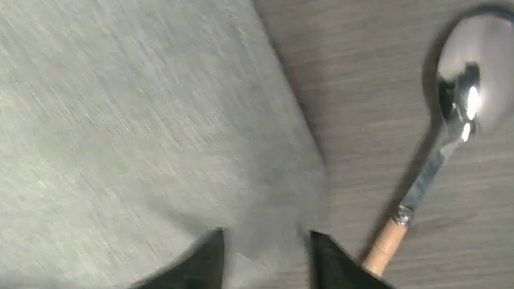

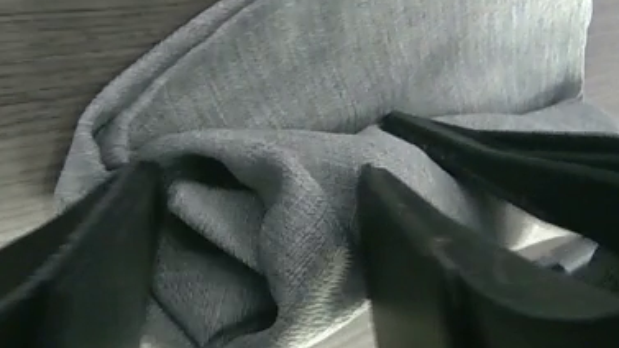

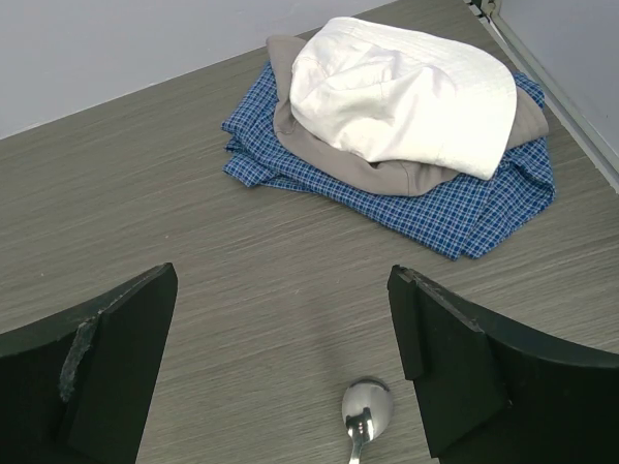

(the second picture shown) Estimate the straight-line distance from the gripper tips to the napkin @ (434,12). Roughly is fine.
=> 3 inches from the fingertips.
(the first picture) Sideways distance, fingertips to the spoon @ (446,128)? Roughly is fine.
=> 3 inches to the right, roughly.
